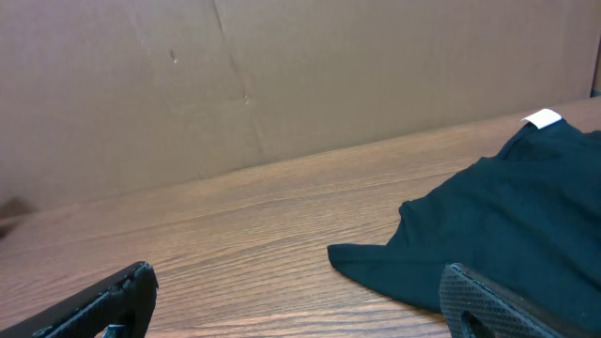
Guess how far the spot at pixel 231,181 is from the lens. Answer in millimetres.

~620 millimetres

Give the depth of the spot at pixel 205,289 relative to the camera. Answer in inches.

~14.2 inches

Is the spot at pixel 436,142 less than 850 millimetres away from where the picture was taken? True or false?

true

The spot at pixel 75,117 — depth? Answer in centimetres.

~60.1 centimetres

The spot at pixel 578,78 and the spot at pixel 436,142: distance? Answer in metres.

~0.316 metres

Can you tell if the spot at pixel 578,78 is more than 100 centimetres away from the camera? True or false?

false

